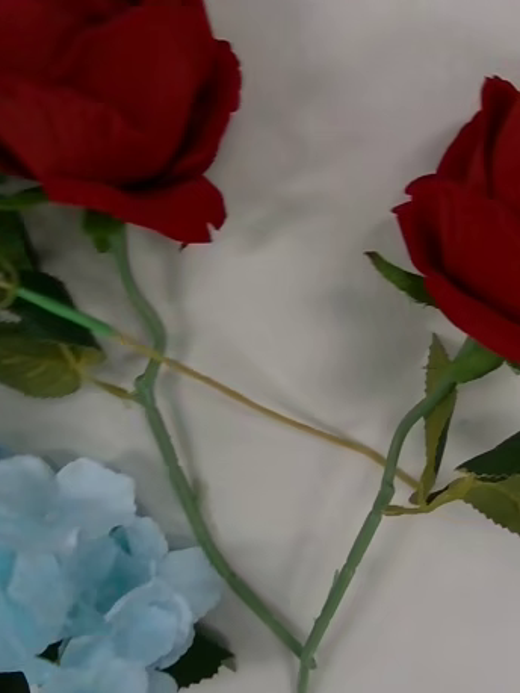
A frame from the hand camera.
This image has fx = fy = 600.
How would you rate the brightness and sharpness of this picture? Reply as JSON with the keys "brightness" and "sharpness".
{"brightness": "dim", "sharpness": "slightly soft"}
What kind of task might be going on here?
Possibly arranging or picking up flowers
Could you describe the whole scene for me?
Flowers that look artificial are laid out on a plain, pale surface. Two red blooms on green stems sit toward the top left and the right, with some green leaves around them. A cluster of light blue petals fills the lower left corner.
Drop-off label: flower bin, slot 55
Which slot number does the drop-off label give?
Slot 55
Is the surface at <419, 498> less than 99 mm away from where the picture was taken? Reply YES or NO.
NO
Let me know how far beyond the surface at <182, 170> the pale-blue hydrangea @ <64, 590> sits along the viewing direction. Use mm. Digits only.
60
